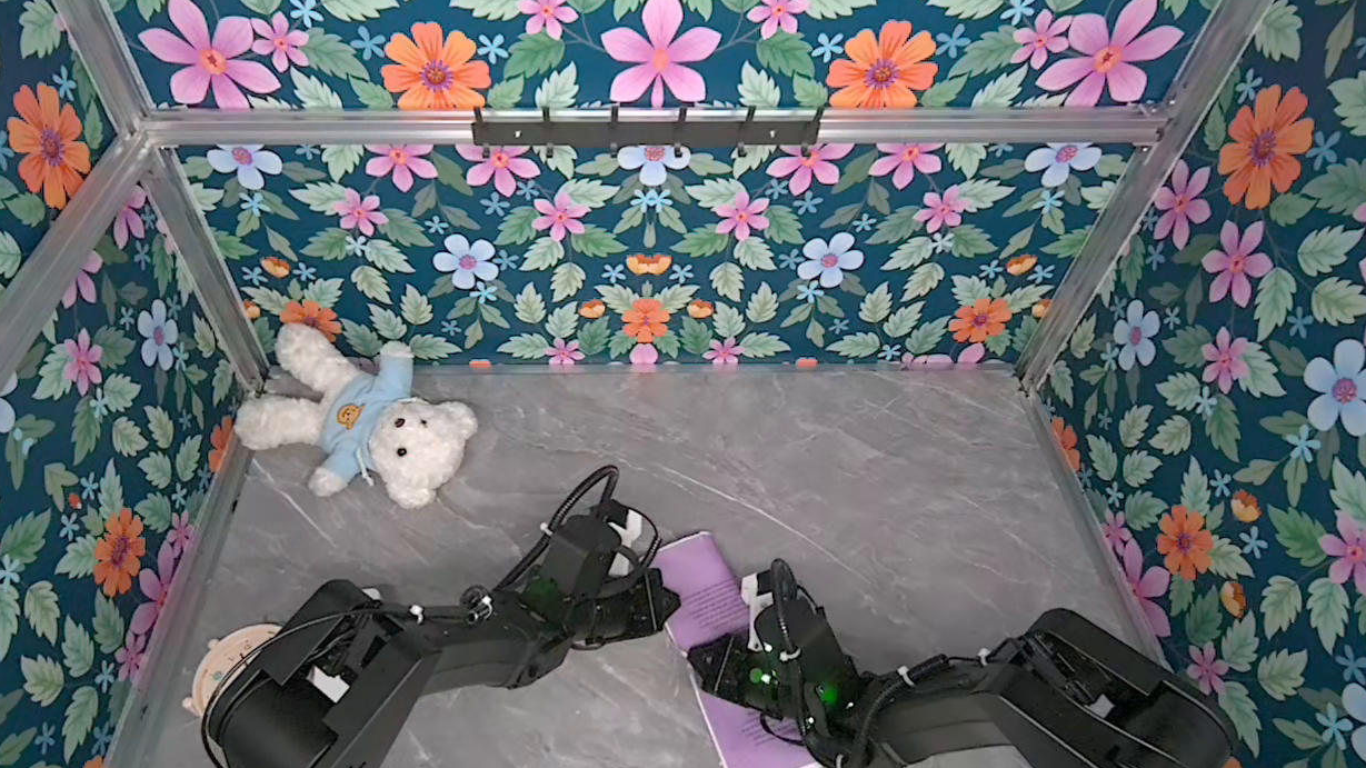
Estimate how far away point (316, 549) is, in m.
1.038
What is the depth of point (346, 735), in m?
0.479
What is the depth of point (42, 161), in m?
0.819
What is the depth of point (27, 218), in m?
0.796
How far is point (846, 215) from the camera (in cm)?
106.5
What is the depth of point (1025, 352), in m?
1.238
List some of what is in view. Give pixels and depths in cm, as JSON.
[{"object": "black hook rail on frame", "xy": [547, 132], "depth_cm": 93.2}, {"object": "white teddy bear blue shirt", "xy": [366, 419], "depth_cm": 105.5}]
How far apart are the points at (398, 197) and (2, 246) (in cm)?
42.7
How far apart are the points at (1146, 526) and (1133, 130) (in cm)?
48.0
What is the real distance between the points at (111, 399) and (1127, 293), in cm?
125.6
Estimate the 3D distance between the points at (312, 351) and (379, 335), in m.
0.130
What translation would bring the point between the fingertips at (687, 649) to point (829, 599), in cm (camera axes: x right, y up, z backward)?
17.6, 5.0, -4.2
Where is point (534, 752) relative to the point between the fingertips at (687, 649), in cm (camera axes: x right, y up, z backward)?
-17.1, -9.5, 6.4
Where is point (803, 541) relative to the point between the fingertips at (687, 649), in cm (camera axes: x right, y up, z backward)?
15.7, 11.2, -9.9
